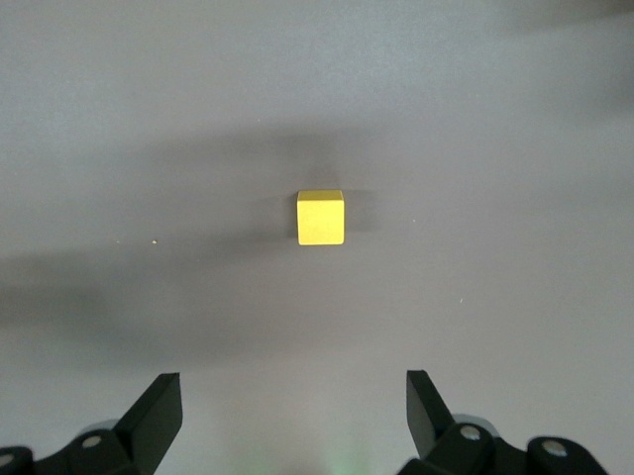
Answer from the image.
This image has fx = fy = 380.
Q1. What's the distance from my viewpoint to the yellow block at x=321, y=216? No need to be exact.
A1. ~16 in.

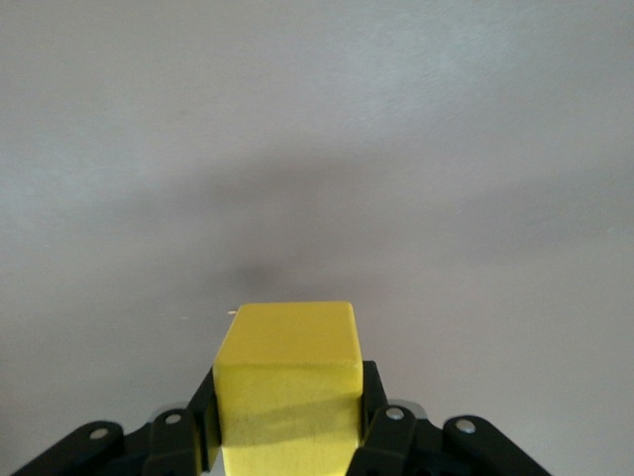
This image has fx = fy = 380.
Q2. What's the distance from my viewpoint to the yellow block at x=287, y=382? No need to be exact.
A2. ~5 in.

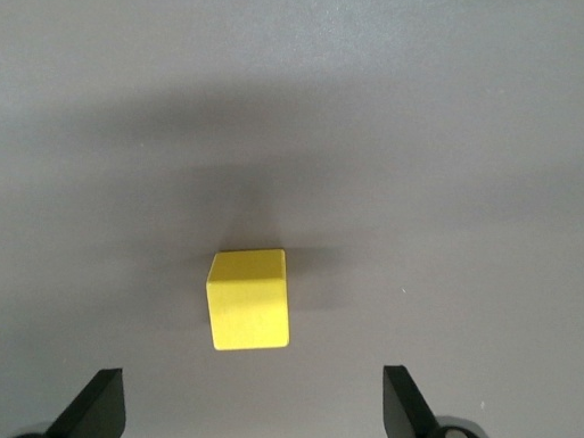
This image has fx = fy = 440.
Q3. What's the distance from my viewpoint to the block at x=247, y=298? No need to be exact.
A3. ~11 in.

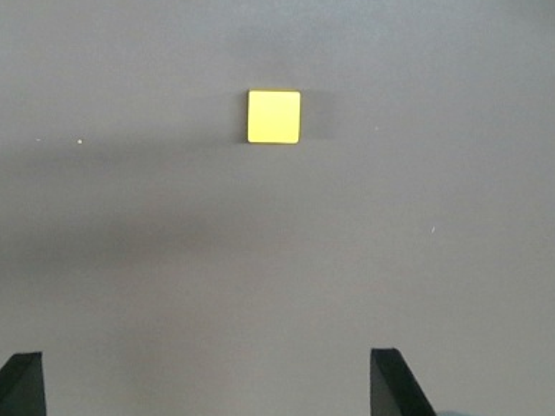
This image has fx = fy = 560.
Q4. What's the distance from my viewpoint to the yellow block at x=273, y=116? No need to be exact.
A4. ~21 in.

